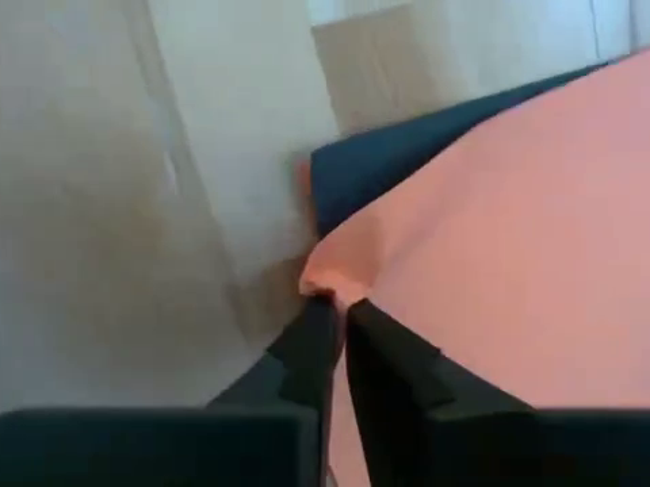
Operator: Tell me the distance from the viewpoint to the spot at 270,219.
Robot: 11.5cm
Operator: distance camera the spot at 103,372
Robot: 10.0cm
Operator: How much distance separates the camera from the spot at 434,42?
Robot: 13.1cm
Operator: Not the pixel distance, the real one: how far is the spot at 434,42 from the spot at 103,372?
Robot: 12.7cm
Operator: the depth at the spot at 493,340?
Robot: 15.3cm
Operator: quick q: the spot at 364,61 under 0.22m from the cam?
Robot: yes
